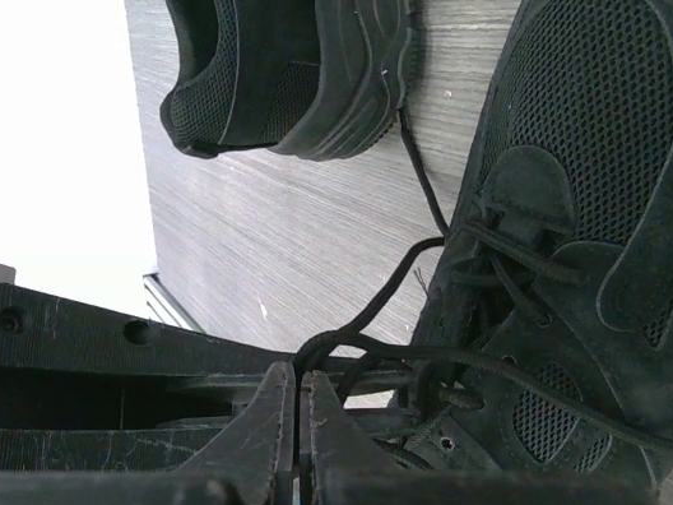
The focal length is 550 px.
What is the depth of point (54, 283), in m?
0.771
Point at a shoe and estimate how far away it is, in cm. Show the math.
Pixel: (295, 75)
Opposite edges: (177, 80), (408, 80)
Span in pixels = 408 − 177 = 231 px
Physical span ≈ 11.2 cm
Distance = focal length × physical span / span in pixels = 550 × 11.2 / 231 = 26.7 cm
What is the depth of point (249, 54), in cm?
22.9
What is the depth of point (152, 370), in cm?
15.3
